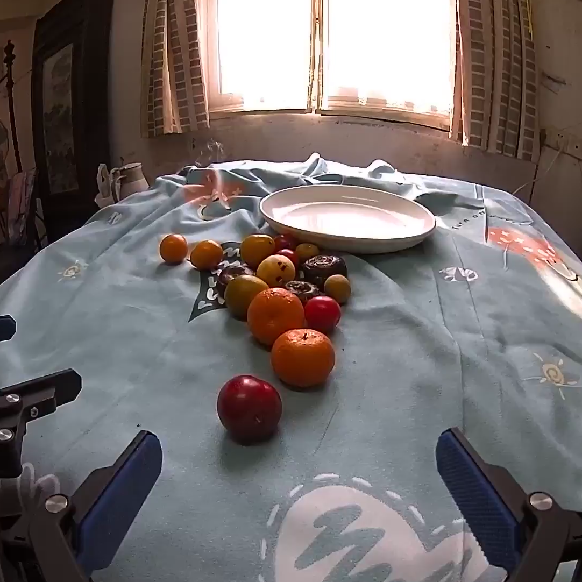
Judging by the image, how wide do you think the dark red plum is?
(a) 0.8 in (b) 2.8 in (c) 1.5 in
c
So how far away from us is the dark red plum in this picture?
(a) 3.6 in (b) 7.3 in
b
